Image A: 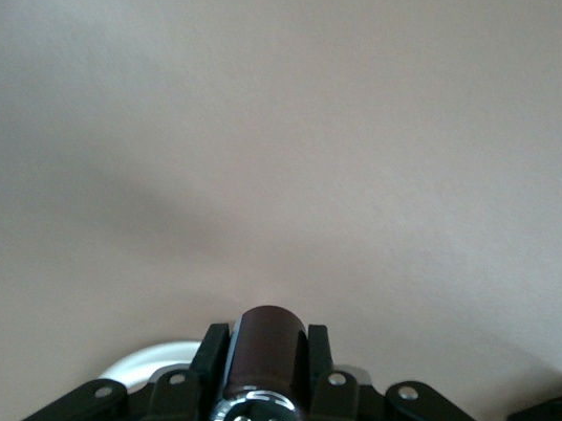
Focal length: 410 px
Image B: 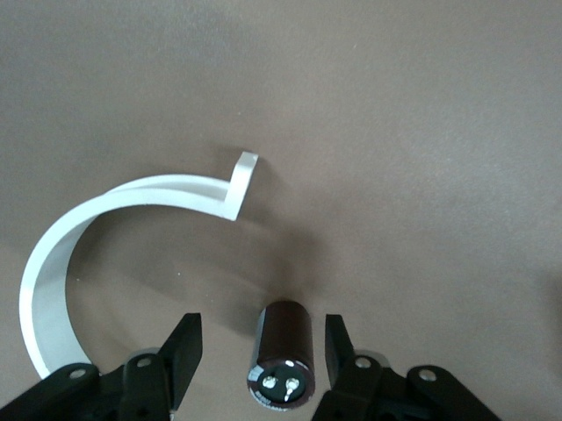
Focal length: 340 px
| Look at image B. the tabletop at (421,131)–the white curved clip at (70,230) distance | 16.1 centimetres. |
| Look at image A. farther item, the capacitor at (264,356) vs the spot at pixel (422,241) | The spot at pixel (422,241). |
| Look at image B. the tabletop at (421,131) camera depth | 15.1 centimetres. |
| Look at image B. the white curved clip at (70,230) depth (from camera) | 14.8 centimetres. |
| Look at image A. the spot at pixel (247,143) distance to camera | 25.3 centimetres. |
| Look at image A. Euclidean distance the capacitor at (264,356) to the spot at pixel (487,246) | 19.8 centimetres. |
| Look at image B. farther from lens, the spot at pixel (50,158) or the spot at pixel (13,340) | The spot at pixel (13,340). |
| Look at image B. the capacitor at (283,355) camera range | 13.9 centimetres. |
